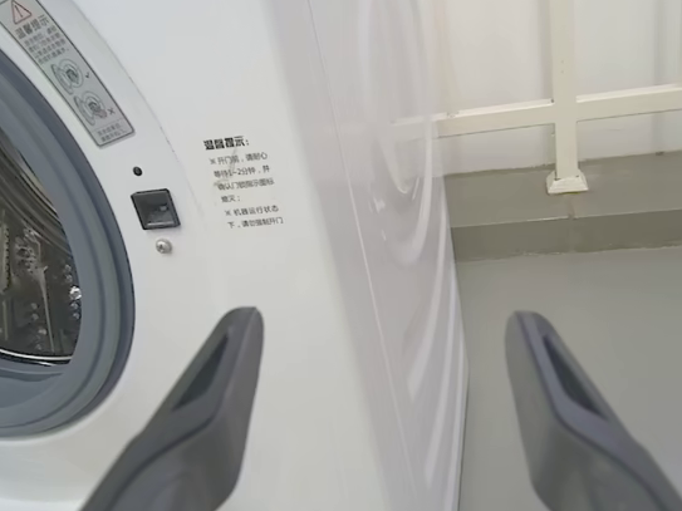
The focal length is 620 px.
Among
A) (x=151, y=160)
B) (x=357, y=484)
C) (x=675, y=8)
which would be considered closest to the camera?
(x=151, y=160)

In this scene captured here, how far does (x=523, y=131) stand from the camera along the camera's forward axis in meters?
1.110

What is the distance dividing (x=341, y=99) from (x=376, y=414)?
0.573ft

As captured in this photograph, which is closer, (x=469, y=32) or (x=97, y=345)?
(x=97, y=345)

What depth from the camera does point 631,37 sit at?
1.000m

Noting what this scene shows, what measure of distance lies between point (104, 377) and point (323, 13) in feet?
0.850

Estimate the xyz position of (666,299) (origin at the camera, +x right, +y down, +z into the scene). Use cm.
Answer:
(48.7, 6.7, 91.2)

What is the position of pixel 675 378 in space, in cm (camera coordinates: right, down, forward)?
(41.7, 15.5, 76.4)

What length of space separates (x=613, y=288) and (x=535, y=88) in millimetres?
371

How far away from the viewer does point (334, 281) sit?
30.2 centimetres

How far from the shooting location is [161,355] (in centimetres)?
37.8

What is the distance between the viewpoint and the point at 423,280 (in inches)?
20.75

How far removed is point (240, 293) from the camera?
0.315 meters

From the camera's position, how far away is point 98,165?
0.317 metres

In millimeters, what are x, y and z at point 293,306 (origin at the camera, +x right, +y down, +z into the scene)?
(-24, 26, 311)

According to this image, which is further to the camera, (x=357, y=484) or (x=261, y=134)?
(x=357, y=484)

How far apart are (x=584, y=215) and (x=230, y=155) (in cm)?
89.1

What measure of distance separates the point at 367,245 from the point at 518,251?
0.778 m

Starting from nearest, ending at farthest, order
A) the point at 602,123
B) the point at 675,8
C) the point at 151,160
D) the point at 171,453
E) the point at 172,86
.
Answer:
1. the point at 171,453
2. the point at 172,86
3. the point at 151,160
4. the point at 675,8
5. the point at 602,123

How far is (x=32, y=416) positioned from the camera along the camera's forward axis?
43.6 cm

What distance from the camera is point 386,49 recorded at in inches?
17.18

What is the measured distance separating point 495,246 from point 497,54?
336 millimetres

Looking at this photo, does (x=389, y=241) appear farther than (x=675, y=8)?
No
